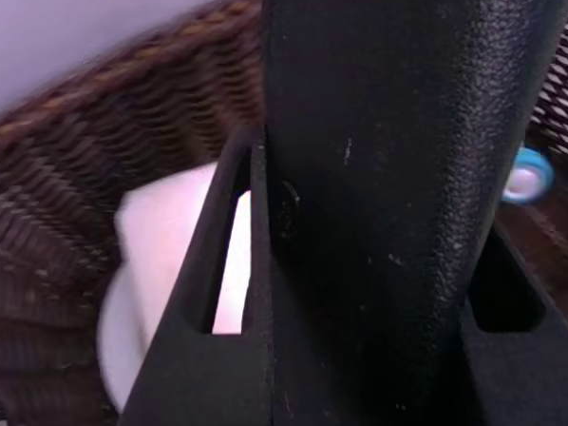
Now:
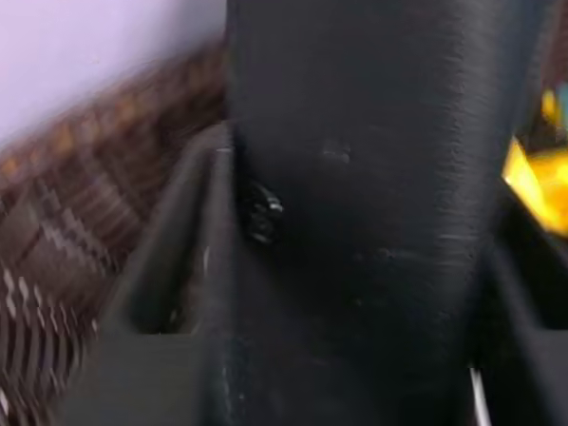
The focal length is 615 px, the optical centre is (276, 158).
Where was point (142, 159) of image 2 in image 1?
[71, 143]
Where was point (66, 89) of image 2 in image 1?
[8, 95]
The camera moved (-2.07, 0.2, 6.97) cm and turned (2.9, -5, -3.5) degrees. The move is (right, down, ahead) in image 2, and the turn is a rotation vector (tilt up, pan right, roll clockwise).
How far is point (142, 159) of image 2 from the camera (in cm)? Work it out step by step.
Match in image 1: (71, 143)
Lens distortion: small
Without the rotation = (71, 143) rotated by (-2.9, 5, 3.5) degrees = (129, 164)
Shift in x = 129 − 142 = -13 px
Pixels from centre = 129 − 276 = -147 px
Depth = (focal length × move right − pixels from centre × move ahead) ÷ shift = (615 × (-2.07) − (-147) × 6.97) ÷ (-13) = (-1273.05 − (-1024.59)) ÷ (-13) = -248.46 ÷ (-13) = 19.1 cm
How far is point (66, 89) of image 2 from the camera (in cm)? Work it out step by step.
Match in image 1: (8, 95)
Lens distortion: small
Without the rotation = (8, 95) rotated by (-2.9, 5, 3.5) degrees = (74, 114)
Shift in y = 114 − 89 = 25 px
Pixels from centre = 114 − 158 = -44 px
Depth = (focal length × move down − pixels from centre × move ahead) ÷ shift = (615 × 0.2 − (-44) × 6.97) ÷ 25 = (123 − (-306.68)) ÷ 25 = 429.68 ÷ 25 = 17.2 cm
